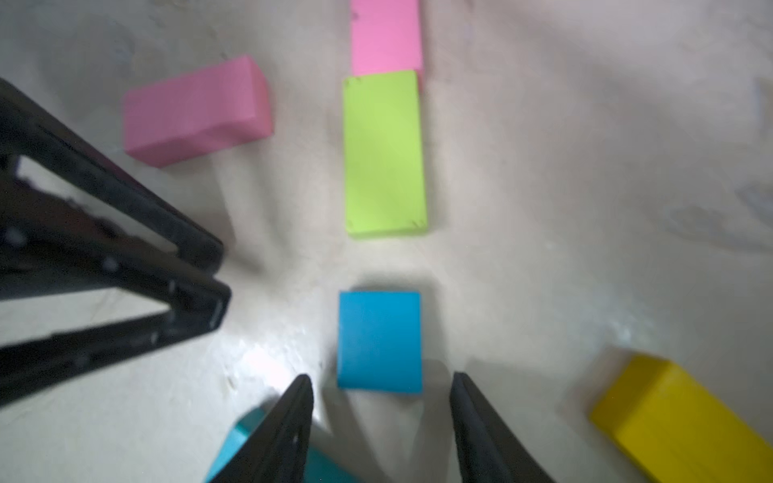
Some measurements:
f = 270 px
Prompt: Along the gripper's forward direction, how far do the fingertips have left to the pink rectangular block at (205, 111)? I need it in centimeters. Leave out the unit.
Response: 6.5

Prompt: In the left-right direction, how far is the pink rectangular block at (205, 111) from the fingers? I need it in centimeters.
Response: 7.8 to the left

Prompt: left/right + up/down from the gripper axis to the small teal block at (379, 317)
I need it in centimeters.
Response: 0.2 to the left, 2.3 up

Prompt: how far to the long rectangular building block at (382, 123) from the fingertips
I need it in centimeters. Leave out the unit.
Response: 9.4

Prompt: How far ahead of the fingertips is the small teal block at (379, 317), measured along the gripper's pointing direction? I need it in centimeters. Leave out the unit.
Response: 1.1

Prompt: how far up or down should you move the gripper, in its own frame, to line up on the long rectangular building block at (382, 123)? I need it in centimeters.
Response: 7.8 up

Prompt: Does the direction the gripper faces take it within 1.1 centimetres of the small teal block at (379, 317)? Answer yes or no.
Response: no

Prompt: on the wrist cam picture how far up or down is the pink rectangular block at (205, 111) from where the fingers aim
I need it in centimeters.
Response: 8.2 up

